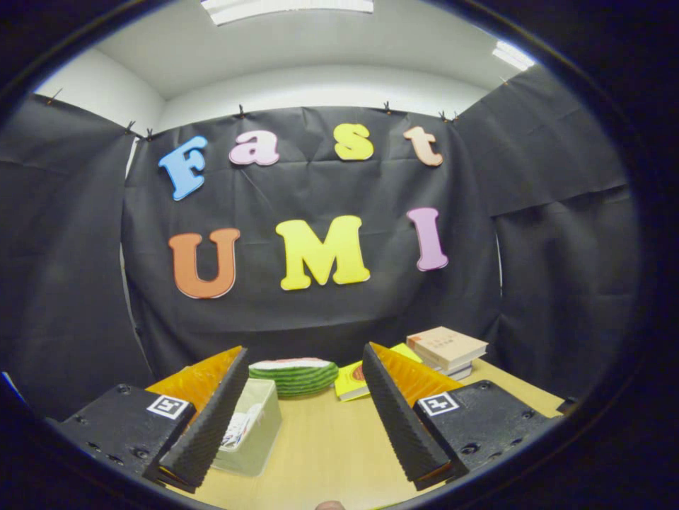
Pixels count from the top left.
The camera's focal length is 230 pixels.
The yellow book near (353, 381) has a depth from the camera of 0.59 m.
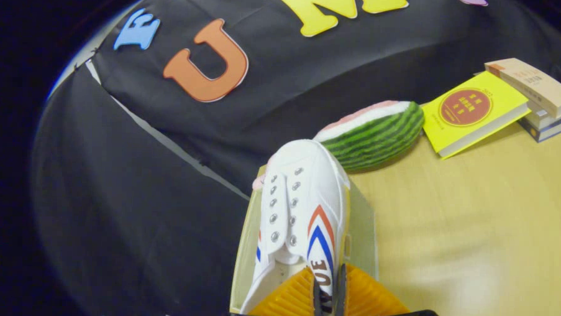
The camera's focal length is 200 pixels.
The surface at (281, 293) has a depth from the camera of 0.09 m.
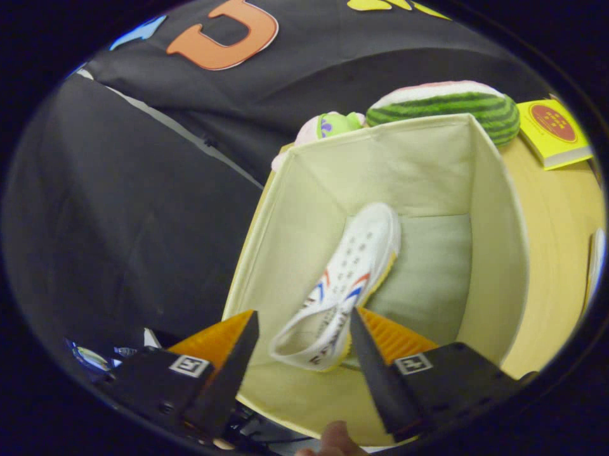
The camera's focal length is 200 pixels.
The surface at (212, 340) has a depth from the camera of 0.09 m.
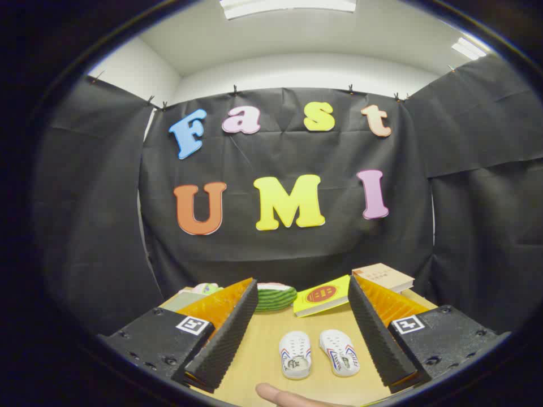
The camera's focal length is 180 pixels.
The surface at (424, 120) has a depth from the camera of 0.69 m.
